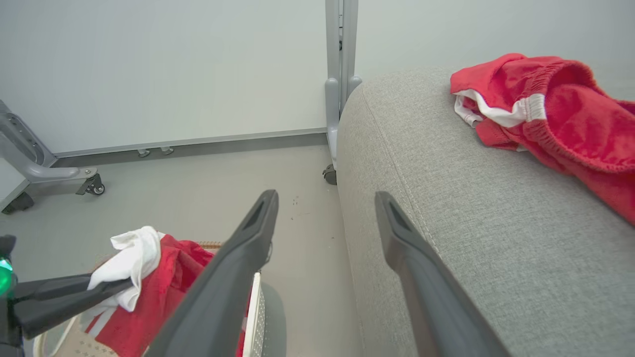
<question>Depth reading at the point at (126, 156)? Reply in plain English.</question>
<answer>The distance from the camera to the point at (126, 156) is 34.6 inches.</answer>
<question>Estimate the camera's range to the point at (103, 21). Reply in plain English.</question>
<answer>The distance between the lens and the point at (103, 21) is 21.8 inches.</answer>
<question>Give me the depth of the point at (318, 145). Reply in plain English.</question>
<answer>The point at (318, 145) lies at roughly 33.6 inches from the camera.</answer>
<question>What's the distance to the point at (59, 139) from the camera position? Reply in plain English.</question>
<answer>Relative to the camera, the point at (59, 139) sits at a depth of 29.6 inches.</answer>
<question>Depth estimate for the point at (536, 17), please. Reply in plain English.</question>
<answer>From the viewpoint of this photo, the point at (536, 17) is 23.8 inches away.</answer>
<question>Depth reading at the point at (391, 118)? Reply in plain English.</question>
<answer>The distance from the camera to the point at (391, 118) comes out to 12.8 inches.</answer>
